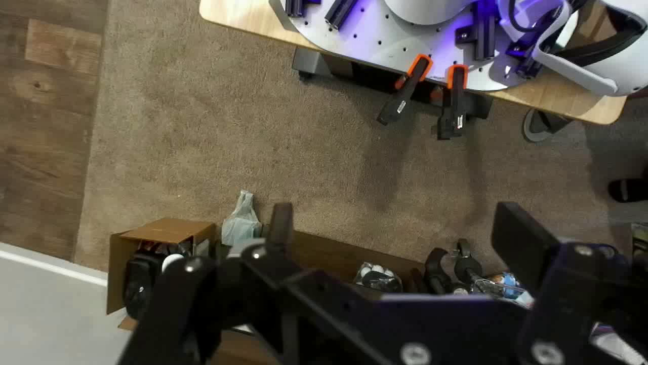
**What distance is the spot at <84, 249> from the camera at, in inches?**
Approx. 64.3in.

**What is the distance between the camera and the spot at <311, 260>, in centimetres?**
Approx. 152.8cm.

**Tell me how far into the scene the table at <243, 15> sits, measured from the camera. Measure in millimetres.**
Approx. 582mm.

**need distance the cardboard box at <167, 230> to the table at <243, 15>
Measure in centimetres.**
Approx. 105.6cm.

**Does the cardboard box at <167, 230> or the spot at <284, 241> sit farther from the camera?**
The cardboard box at <167, 230>.

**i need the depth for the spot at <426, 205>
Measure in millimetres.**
Approx. 1461mm.

